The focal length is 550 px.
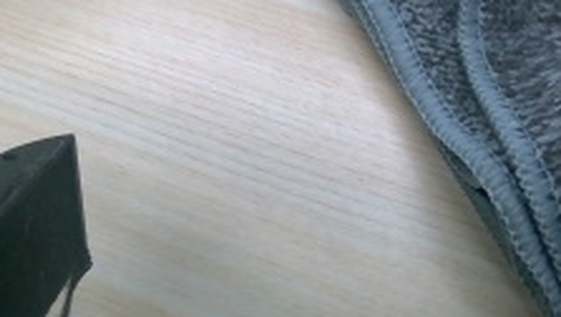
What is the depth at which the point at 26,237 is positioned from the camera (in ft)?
0.233

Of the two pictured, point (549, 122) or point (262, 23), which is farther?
point (262, 23)

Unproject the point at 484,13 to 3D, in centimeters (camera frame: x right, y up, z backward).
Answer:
(4.4, 3.1, -11.6)

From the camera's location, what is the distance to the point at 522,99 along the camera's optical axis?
0.105 meters

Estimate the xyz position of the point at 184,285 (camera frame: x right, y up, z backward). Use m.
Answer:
(-0.019, -0.025, -0.112)

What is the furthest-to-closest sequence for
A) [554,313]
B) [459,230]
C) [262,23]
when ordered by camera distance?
[262,23], [459,230], [554,313]

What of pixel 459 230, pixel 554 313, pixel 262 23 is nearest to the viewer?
pixel 554 313

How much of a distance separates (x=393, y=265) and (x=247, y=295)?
0.100 ft

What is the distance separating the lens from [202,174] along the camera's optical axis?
0.402ft

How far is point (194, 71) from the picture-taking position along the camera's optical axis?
13.4cm

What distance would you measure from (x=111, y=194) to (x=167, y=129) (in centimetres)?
1.9

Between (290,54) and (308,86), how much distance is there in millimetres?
11

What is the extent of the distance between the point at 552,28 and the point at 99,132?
10.3 cm

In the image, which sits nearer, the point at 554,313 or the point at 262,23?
the point at 554,313

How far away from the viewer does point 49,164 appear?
2.97 inches

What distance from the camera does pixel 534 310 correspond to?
11.0 cm

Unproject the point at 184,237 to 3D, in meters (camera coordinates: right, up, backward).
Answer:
(-0.020, -0.016, -0.116)

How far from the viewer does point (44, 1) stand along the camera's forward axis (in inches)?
5.65

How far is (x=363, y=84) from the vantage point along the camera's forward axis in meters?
0.133

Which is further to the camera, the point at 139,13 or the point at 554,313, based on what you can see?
the point at 139,13

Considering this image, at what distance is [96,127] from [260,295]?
0.178 ft

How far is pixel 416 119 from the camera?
12.9cm
